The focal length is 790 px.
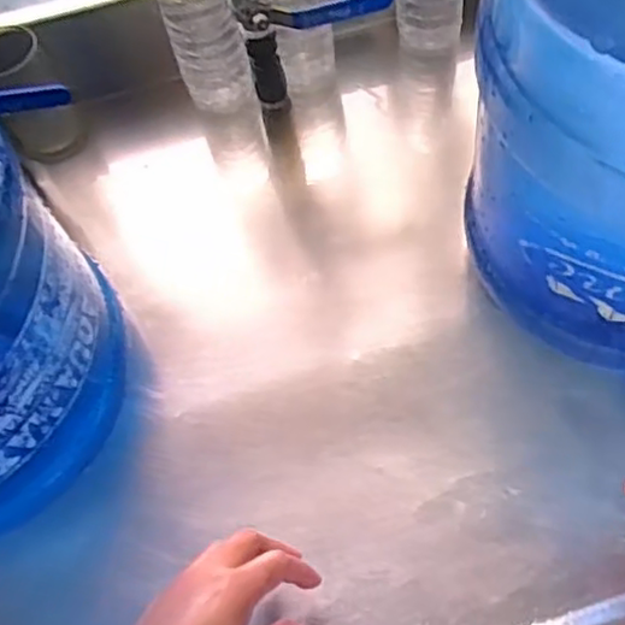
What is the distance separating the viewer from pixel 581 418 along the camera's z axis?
57.5cm

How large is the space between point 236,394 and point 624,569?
1.002 feet

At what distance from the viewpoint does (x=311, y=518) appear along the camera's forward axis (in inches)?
22.13

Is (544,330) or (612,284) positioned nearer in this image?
(612,284)

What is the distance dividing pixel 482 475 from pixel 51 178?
50.3cm

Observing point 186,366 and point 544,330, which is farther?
point 186,366

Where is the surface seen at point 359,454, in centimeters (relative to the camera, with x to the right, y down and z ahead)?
(3.5, 10.4, 58.2)

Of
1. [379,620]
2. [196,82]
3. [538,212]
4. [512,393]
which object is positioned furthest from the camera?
[196,82]

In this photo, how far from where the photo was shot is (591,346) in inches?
21.18

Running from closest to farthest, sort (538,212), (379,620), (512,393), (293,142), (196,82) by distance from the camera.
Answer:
(538,212) → (379,620) → (512,393) → (196,82) → (293,142)

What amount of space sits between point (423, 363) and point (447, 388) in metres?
0.028

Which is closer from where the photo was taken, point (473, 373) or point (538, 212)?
point (538, 212)

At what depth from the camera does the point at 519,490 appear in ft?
1.819

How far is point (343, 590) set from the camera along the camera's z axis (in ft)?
1.768

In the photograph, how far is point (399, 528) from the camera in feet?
1.807

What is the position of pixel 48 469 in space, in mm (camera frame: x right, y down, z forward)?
(-182, 109, 569)

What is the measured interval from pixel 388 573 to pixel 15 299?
297 mm

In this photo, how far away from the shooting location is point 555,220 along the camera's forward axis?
0.451m

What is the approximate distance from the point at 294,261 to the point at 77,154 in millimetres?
317

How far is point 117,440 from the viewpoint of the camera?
1.978 ft

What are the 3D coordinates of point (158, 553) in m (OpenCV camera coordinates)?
(-0.106, 0.167, 0.565)

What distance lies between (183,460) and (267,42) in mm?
357

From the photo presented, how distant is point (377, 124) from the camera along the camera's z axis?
3.228ft
